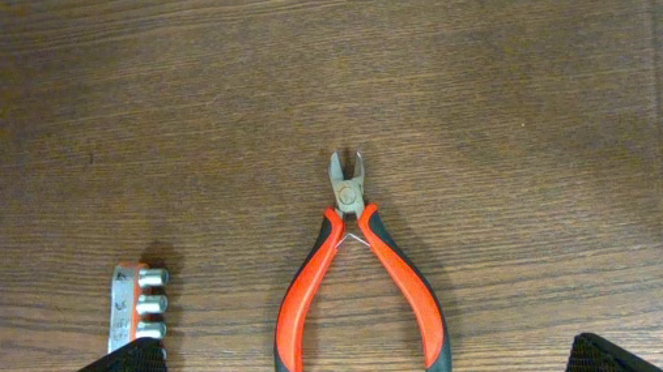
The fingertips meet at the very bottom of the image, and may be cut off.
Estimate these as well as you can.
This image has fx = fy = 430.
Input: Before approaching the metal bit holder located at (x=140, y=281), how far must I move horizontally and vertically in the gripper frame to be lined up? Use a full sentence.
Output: The sideways and vertical offset from the gripper's axis to the metal bit holder located at (x=140, y=281) is 10.7 cm to the left and 4.5 cm down.
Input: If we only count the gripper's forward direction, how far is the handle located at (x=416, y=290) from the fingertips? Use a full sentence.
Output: The approach-axis offset between the TCP and the handle located at (x=416, y=290) is 7.6 cm.
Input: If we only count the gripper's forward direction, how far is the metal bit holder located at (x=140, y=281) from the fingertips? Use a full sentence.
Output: The approach-axis offset between the TCP and the metal bit holder is 9.2 cm.
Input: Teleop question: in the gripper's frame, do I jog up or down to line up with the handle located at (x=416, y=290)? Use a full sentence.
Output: For pointing at the handle located at (x=416, y=290), the required vertical shift in gripper coordinates is down.
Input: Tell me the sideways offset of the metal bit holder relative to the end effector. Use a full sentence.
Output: In the left-right direction, the metal bit holder is displaced from the claw by 10.7 cm to the left.
